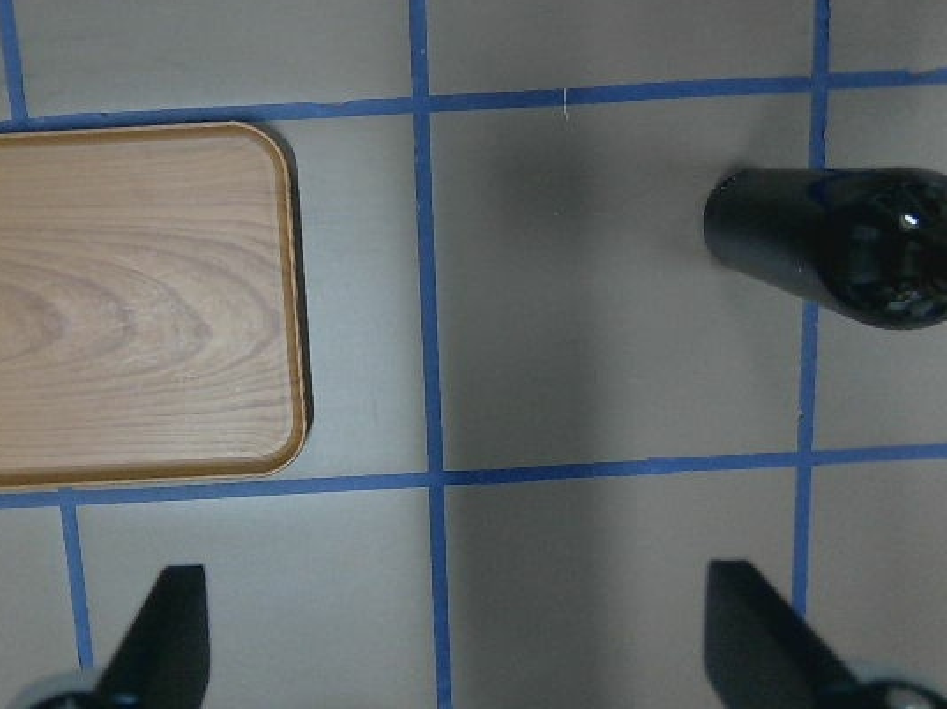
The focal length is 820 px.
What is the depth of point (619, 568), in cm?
54.8
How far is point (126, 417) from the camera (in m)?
0.526
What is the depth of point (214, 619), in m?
0.552
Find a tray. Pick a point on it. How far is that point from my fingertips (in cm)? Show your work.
Where the fingertips would meet: pixel (450, 581), depth ~ 16.0 cm
Tray: pixel (55, 307), depth ~ 51.3 cm
Ahead = object depth - fingertip depth = 51.3 - 16.0 = 35.3 cm
Right of the fingertips ~ -22.3 cm
Down from the fingertips ~ -4.4 cm
Total distance = sqrt(ahead**2 + right**2 + down**2) = sqrt(35.3**2 + (-22.3)**2 + (-4.4)**2) = 42.0 cm
